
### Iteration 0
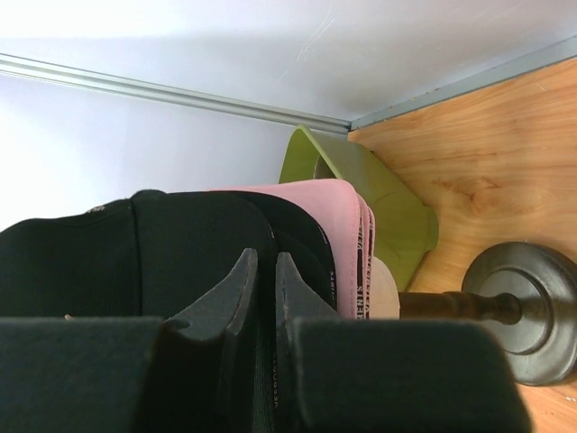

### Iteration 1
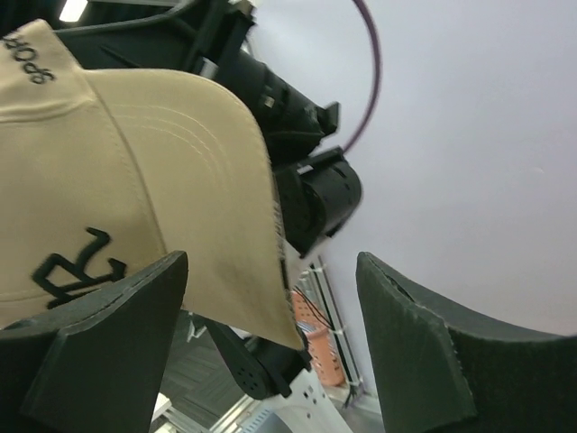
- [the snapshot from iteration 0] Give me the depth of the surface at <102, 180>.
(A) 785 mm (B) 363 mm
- A
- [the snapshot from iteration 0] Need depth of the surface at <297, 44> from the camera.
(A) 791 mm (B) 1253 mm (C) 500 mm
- C
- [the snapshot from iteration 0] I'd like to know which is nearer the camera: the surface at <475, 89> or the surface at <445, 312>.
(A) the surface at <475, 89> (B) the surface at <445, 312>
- B
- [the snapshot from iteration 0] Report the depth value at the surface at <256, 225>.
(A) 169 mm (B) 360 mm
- A
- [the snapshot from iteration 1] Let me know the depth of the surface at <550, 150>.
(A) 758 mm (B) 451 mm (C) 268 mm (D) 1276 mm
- B
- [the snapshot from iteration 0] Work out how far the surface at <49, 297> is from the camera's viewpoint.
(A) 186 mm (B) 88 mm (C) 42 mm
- A
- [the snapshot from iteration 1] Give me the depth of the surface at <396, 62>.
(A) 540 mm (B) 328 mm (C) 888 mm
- A
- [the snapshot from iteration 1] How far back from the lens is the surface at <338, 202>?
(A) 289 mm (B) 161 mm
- A
